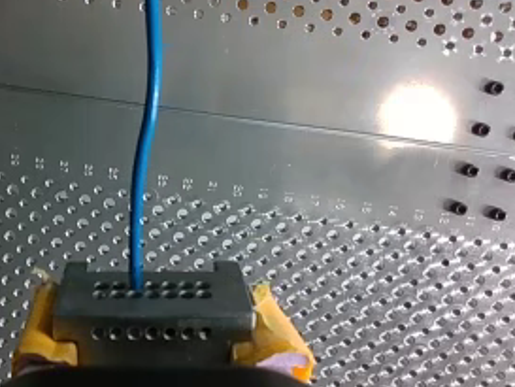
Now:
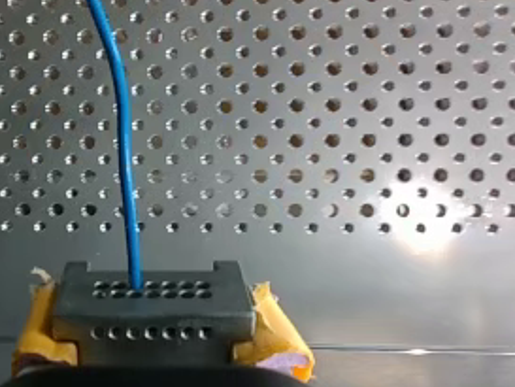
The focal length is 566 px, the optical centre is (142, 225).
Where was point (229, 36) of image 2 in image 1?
out of view
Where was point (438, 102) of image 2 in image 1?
out of view
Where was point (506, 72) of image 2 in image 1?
out of view
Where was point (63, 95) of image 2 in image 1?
out of view
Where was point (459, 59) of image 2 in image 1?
out of view
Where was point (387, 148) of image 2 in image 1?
out of view
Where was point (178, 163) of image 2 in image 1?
out of view
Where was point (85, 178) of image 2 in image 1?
out of view
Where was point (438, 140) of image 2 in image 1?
out of view
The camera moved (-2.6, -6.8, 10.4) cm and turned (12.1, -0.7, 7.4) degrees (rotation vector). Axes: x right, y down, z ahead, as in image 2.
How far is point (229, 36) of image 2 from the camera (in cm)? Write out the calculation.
Same point in image 1: out of view, so can't triangulate
Depth ≈ 32.5 cm
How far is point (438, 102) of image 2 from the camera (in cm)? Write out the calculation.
Same point in image 1: out of view, so can't triangulate
Depth ≈ 32.3 cm
